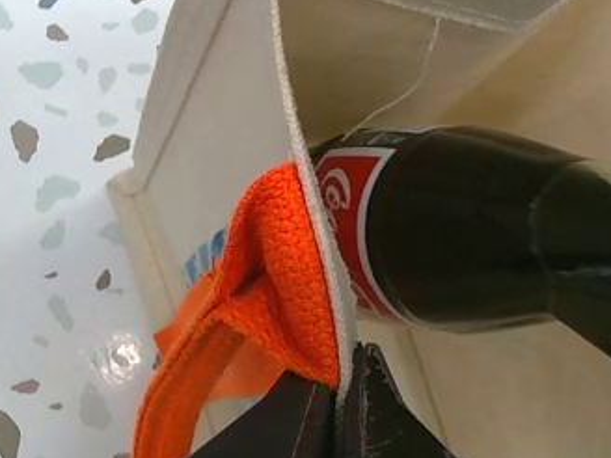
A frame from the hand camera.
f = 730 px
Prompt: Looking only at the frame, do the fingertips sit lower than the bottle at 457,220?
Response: yes

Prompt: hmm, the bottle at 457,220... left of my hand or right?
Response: right

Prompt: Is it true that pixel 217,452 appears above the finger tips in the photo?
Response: no

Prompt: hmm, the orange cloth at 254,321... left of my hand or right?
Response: left

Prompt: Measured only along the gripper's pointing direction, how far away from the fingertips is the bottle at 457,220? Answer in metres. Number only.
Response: 0.030

